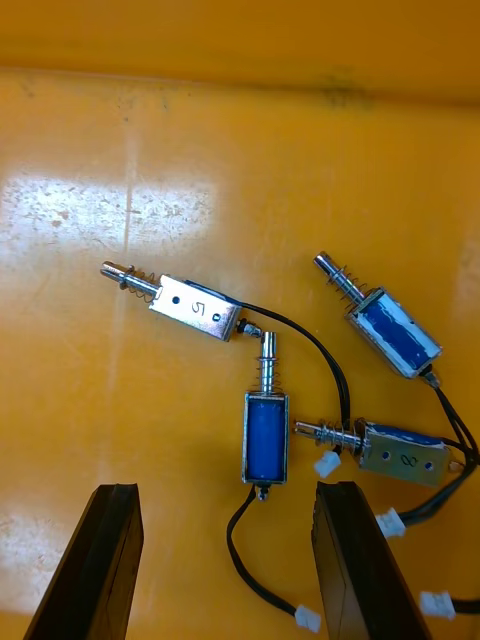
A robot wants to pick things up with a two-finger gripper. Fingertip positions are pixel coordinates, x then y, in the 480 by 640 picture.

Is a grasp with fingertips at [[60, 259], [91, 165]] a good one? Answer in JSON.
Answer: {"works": false, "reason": "misses"}

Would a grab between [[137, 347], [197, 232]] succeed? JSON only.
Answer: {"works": true}

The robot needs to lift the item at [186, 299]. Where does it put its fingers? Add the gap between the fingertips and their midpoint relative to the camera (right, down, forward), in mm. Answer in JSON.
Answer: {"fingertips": [[153, 339], [189, 247]], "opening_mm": 37, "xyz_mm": [-22, -6, 146]}

